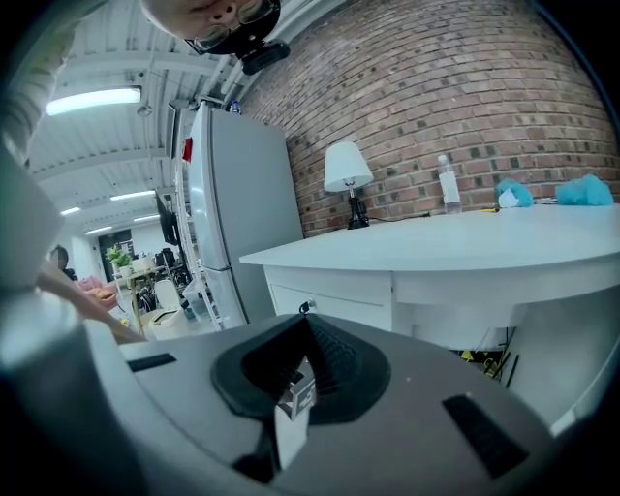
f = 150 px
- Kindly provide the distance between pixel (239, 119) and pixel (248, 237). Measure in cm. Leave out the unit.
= 67.0
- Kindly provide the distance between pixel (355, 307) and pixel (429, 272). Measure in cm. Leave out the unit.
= 12.8
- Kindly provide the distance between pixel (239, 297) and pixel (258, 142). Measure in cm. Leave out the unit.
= 83.3
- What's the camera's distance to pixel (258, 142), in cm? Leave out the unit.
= 72.5
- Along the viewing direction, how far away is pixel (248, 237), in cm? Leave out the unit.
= 66.9
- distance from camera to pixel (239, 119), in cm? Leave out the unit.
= 63.2
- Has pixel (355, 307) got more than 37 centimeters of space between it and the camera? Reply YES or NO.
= NO
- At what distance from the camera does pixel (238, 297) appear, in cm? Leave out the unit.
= 61.0
